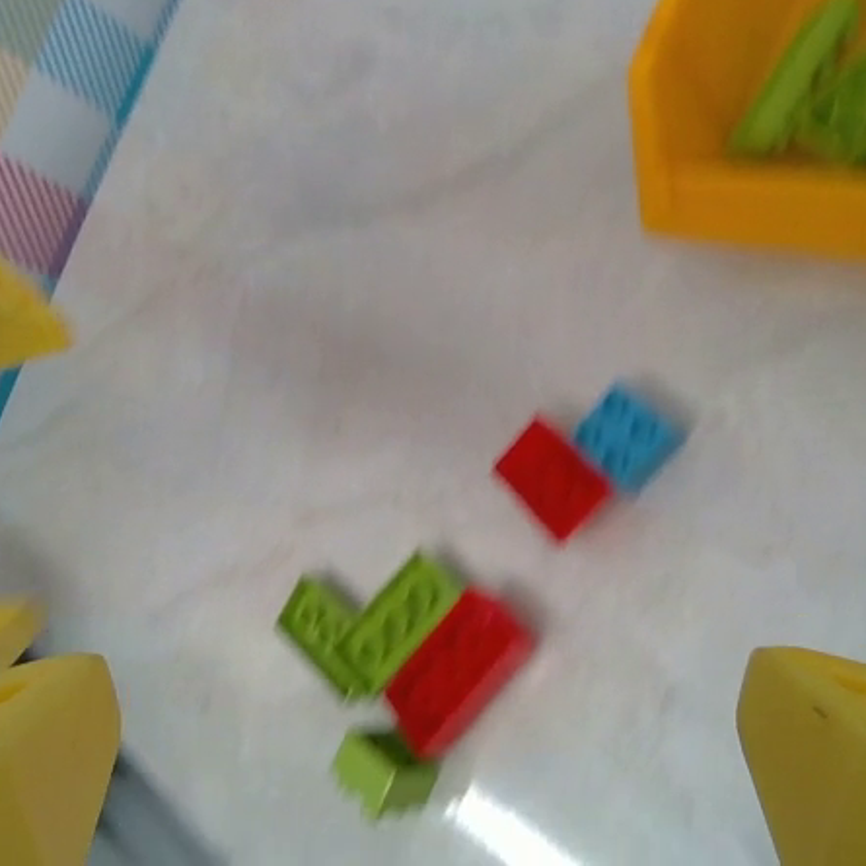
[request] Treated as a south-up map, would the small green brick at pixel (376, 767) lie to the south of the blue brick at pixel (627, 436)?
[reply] no
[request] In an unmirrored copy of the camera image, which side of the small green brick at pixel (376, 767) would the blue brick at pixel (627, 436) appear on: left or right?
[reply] right
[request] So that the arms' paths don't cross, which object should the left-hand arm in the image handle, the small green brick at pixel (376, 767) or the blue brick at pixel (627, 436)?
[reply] the small green brick
